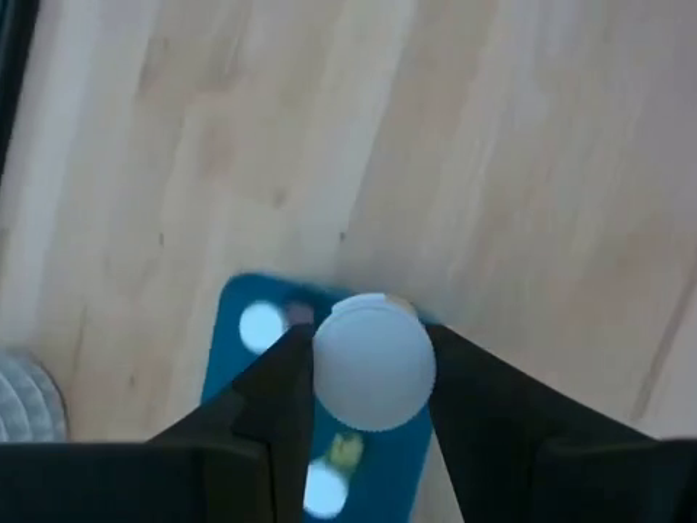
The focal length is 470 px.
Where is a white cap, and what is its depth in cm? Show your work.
Pixel: (372, 343)
Endpoints: (374, 294), (374, 430)
Apparent size = 430 - 294 = 136 px
Actual size ≈ 2.8 cm
Distance from the camera = focal length × actual size / apparent size = 470 × 2.8 / 136 = 9.7 cm
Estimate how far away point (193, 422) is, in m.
0.064
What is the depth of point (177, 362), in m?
0.344
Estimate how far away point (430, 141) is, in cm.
28.4
